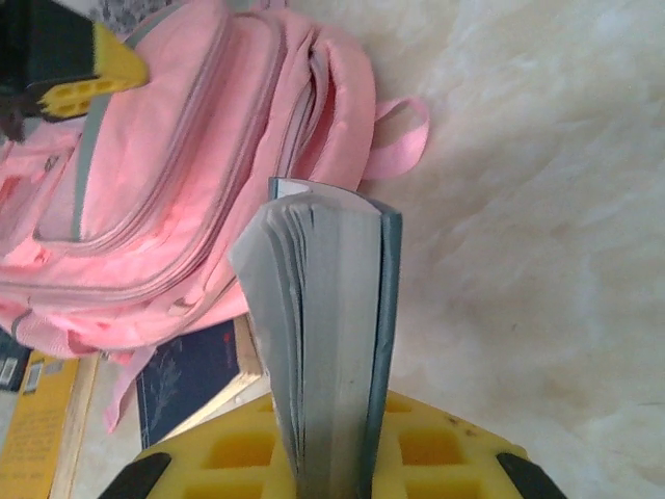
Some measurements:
Query: Who's farther from the camera here, the surface at (x=158, y=310) or the surface at (x=581, y=306)? Answer in a sentence.
Result: The surface at (x=158, y=310) is further away.
Query: The surface at (x=490, y=462) — depth (inches)? Tell me briefly.
Result: 2.4 in, roughly.
Query: Need depth of the surface at (x=11, y=353) from the camera. (Unit: inches) Answer in a sentence.
Result: The surface at (x=11, y=353) sits about 21.5 in away.
Query: How far off is the surface at (x=168, y=131) from whoever took this picture (inches)? Tell me briefly.
Result: Estimated at 10.3 in.
Query: Camera-to-surface at (x=510, y=264) range (inches)? Answer in a sentence.
Result: The surface at (x=510, y=264) sits about 9.0 in away.
Query: What depth would a depth sensor at the camera report for the surface at (x=548, y=155) (inches)? Tell me briefly.
Result: About 9.4 in.
Query: How far do you reckon the surface at (x=581, y=306) is from the surface at (x=11, y=353) (inches)? Answer in a sentence.
Result: My estimate is 26.2 in.
Query: The surface at (x=158, y=310) is how far from the surface at (x=510, y=264) (inches)? Tell me briefly.
Result: Around 8.9 in, point to point.
